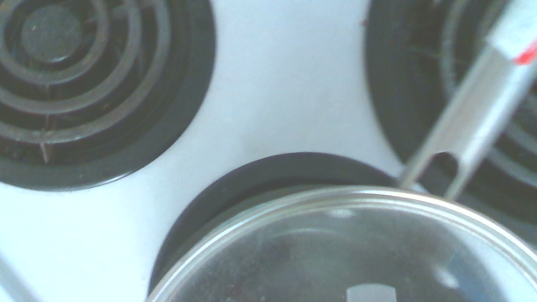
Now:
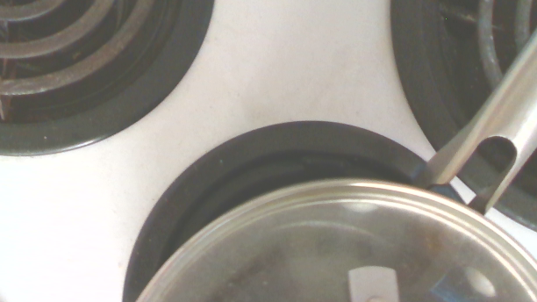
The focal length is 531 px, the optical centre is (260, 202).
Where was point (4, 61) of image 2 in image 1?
[47, 116]
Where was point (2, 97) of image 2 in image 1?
[45, 145]
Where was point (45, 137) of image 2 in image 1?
[80, 175]
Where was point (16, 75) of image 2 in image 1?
[56, 127]
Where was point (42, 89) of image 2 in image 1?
[77, 137]
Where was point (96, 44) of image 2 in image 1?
[119, 98]
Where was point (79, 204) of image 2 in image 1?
[109, 229]
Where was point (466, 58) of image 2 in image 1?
[432, 93]
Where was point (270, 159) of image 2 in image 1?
[265, 186]
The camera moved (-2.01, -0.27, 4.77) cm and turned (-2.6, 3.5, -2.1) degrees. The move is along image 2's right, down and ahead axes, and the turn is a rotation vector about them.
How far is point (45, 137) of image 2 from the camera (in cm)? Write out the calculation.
Same point in image 1: (80, 175)
Lens distortion: small
Without the rotation = (80, 175) rotated by (2.6, -3.5, 2.1) degrees = (44, 142)
Disparity in y = 142 - 137 = 5 px, too small to triangulate
Estimated depth ≈ 25.2 cm
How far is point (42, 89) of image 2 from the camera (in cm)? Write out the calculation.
Same point in image 1: (77, 137)
Lens distortion: small
Without the rotation = (77, 137) rotated by (2.6, -3.5, 2.1) degrees = (42, 103)
Disparity in y = 103 - 89 = 14 px
Pixels from centre = 103 - 202 = -99 px
Depth = (focal length · move down - pixels from centre · move ahead) / disparity = (531 · (-0.27) - (-99) · 4.77) / 14 = (-143.37 - (-472.23)) / 14 = 328.86 / 14 = 23.5 cm
